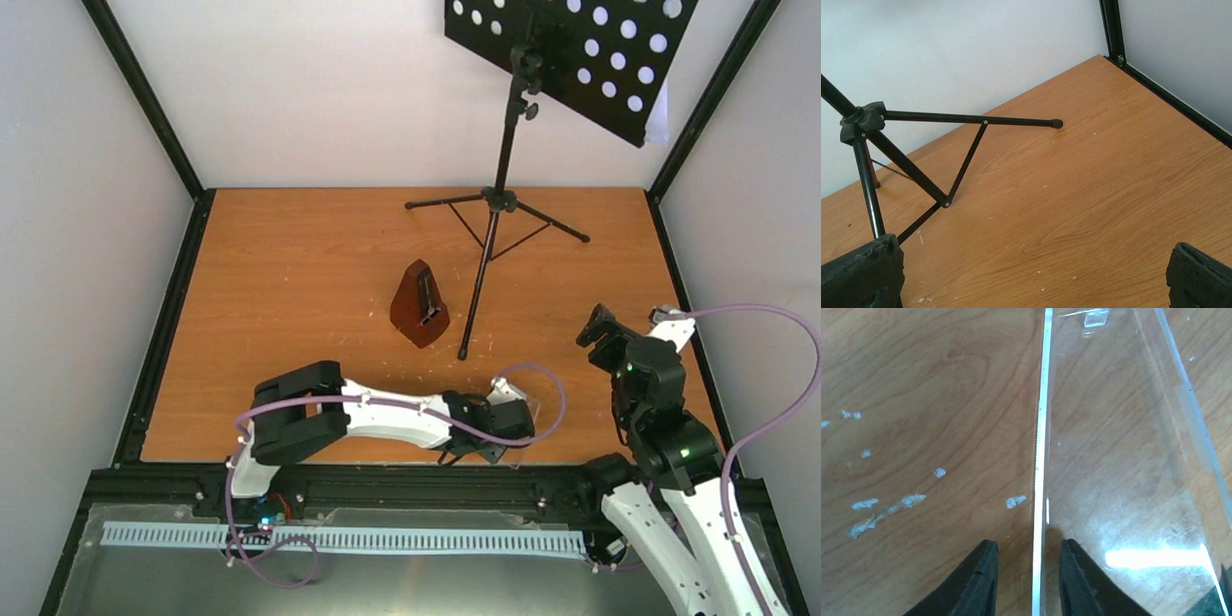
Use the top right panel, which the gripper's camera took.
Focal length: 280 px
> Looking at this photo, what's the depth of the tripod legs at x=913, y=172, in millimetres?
412 millimetres.
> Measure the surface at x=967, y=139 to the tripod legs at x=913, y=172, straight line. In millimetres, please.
223 millimetres.
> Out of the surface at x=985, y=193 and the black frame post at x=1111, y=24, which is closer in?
The surface at x=985, y=193.
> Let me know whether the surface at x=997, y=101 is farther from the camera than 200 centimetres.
No.
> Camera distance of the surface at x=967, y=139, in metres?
0.624 metres.
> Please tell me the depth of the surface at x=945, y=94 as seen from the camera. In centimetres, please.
62.5 centimetres.
